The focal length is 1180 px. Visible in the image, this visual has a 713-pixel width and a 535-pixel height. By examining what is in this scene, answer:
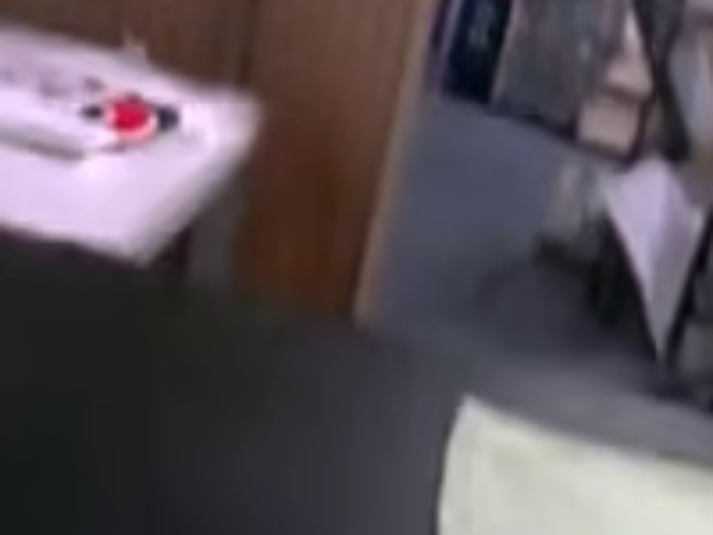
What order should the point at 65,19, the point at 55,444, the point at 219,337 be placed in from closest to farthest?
1. the point at 55,444
2. the point at 219,337
3. the point at 65,19

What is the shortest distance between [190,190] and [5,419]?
43.5cm

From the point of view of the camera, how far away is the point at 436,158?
495.3cm

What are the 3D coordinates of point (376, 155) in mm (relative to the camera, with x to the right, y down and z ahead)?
(22, -99, 1092)

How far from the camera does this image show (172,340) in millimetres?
585

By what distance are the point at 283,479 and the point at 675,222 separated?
3.07m

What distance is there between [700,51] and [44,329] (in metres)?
3.47

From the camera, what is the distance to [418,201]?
4.25 metres

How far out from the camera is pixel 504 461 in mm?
537

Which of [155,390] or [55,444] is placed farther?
[155,390]

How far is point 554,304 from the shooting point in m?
3.48

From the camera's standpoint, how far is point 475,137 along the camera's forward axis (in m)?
5.55

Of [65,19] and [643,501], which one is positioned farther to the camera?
[65,19]

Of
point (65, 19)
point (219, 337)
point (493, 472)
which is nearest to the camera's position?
point (493, 472)

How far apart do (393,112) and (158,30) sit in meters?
0.48

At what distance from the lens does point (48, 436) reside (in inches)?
18.57

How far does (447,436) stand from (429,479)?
49 mm

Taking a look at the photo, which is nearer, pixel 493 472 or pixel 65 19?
pixel 493 472

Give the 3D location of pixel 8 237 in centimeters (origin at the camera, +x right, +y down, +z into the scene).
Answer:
(-18.0, -1.3, 66.2)

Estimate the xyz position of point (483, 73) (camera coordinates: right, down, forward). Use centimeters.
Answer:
(72.3, -106.4, 666.6)

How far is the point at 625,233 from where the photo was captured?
3.19 meters

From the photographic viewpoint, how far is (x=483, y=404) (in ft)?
1.94

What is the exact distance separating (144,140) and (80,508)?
1.689ft
